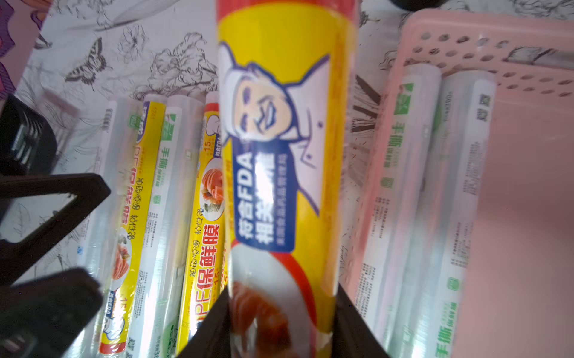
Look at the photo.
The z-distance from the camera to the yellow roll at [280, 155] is 2.0 in.
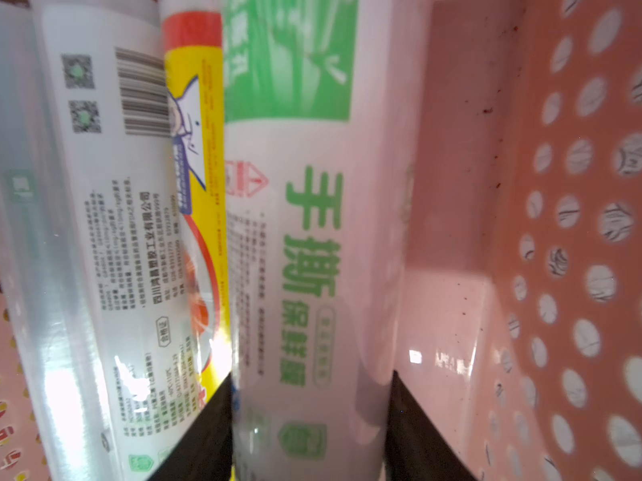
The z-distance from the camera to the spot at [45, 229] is 4.5 in.
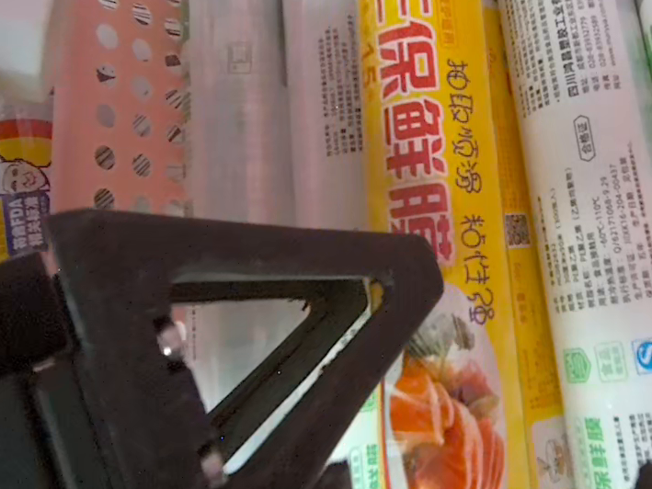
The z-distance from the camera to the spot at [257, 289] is 5.5 in.
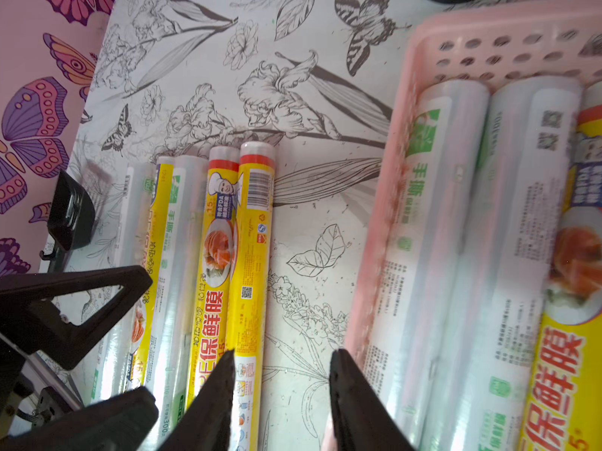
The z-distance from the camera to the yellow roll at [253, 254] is 9.8 in.
